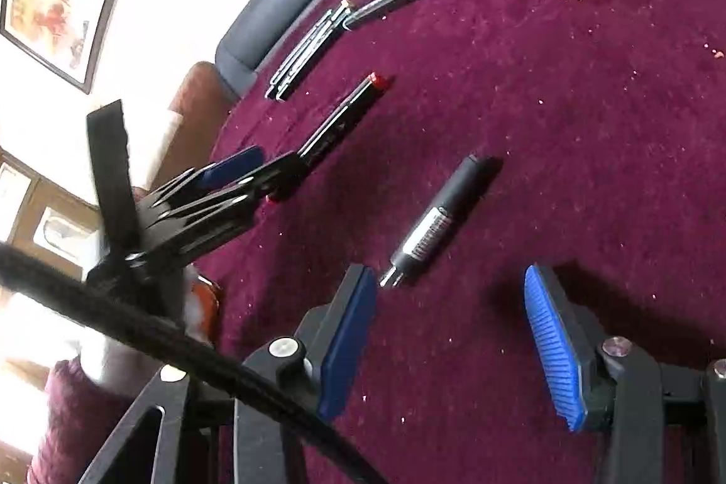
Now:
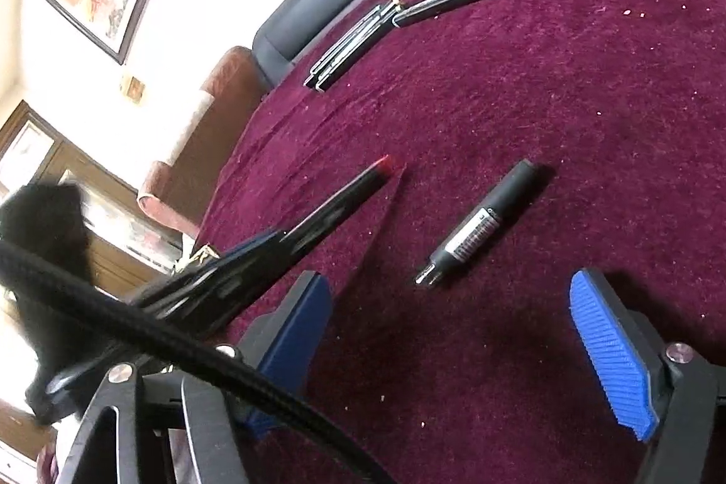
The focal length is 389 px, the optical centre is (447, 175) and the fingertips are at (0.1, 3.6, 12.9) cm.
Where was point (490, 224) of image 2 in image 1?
[443, 222]
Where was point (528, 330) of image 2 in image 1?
[490, 321]
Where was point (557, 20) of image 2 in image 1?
[499, 9]
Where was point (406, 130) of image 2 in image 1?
[363, 133]
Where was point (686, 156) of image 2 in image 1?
[629, 137]
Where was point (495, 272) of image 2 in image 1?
[453, 267]
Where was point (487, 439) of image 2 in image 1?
[462, 428]
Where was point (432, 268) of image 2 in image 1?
[393, 270]
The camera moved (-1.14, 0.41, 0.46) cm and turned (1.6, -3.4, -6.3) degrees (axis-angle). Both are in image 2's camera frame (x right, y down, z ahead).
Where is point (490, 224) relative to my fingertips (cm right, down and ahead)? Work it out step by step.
Match in image 1: (443, 222)
Lens distortion: small
With the camera's turn undone = (443, 222) rotated by (-1.6, 3.4, 6.3) degrees = (460, 234)
Shift in x = 460 - 490 = -30 px
Pixels from centre = 460 - 447 = 13 px
Depth = (focal length * move right - pixels from centre * move ahead) / shift = (389 * (-1.14) - 13 * 0.46) / (-30) = (-443.46 - 5.98) / (-30) = -449.44 / (-30) = 15.0 cm
Right of the camera = (x - centre x) * depth / focal length = (490 - 447) * 15.0 / 389 = 1.7 cm
Down from the camera = (y - centre y) * depth / focal length = (224 - 175) * 15.0 / 389 = 1.9 cm
From the fingertips = (right, down, depth) - fingertips = (1.7, 1.9, 15.0) - (0.1, 3.6, 12.9) = (1.6, -1.7, 2.1) cm
Is that point where the fingertips would close? no
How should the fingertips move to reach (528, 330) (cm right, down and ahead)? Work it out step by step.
Match in image 1: (490, 321)
Lens distortion: too large to triangulate
Depth by eye ≈ 12.5 cm
Right of the camera ≈ 2.8 cm
Down from the camera ≈ 5.4 cm
From the fingertips = (right, down, depth) - fingertips = (2.8, 5.4, 12.5) - (0.1, 3.6, 12.9) = (2.7, 1.8, -0.4) cm
Is that point where the fingertips would close? maybe
